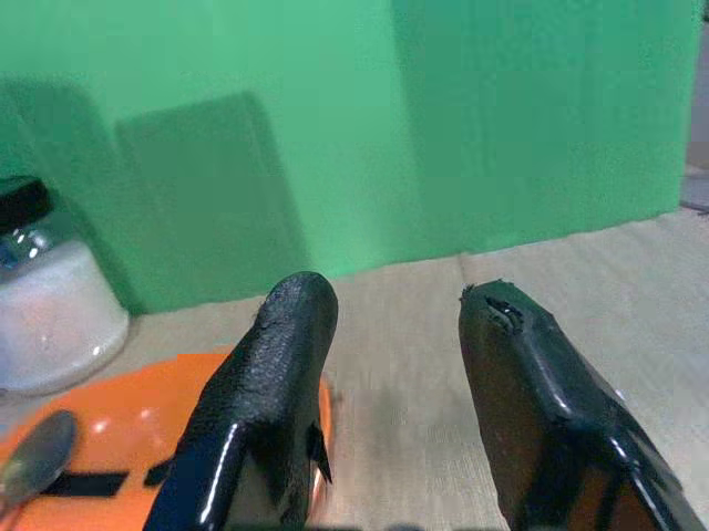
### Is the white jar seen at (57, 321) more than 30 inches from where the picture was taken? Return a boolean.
False

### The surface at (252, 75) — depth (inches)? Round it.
15 inches

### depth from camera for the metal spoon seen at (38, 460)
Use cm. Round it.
30 centimetres

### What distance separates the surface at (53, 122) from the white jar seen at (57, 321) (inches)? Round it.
7 inches

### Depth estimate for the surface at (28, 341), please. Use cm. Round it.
38 centimetres

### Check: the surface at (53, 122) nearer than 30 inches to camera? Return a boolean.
True

